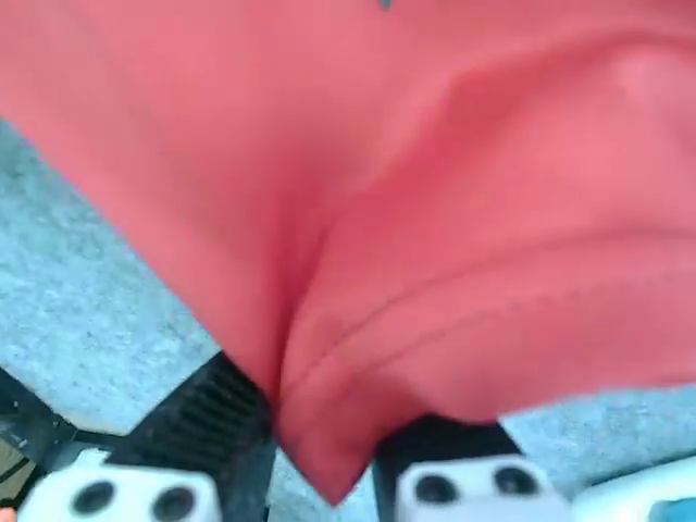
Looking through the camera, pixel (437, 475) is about 3.0 in away.
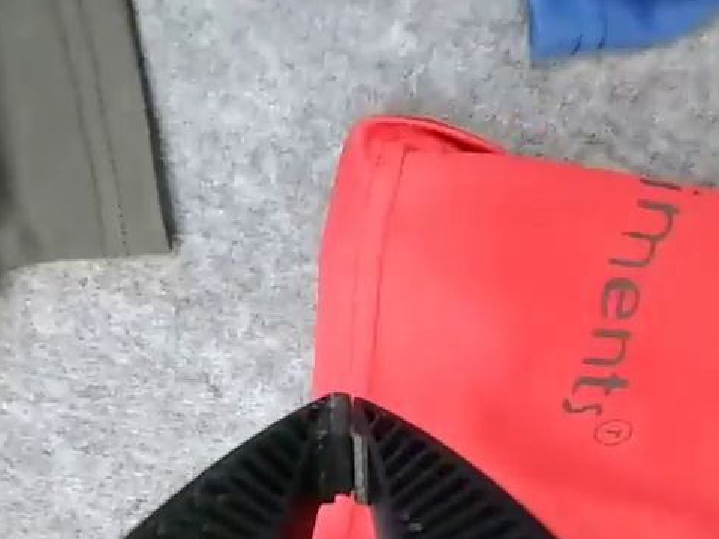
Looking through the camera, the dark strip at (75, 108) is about 6.9 in away.
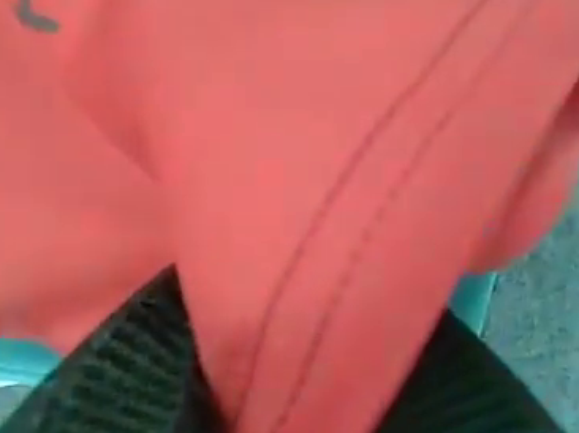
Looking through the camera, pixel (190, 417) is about 3.8 in away.
